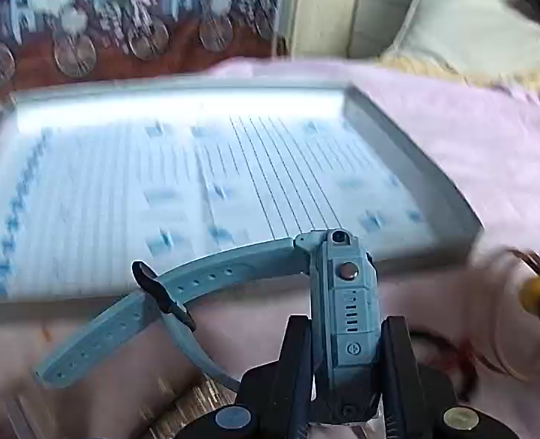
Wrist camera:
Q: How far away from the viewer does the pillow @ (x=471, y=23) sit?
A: 78.4 cm.
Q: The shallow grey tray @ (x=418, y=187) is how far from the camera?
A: 34.8 cm.
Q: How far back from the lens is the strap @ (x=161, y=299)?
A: 15.7 cm.
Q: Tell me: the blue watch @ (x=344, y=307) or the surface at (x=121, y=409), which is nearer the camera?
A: The blue watch @ (x=344, y=307).
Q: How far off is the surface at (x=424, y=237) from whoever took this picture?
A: 31.3 cm.
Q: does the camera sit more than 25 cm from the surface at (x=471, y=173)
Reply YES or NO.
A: YES.
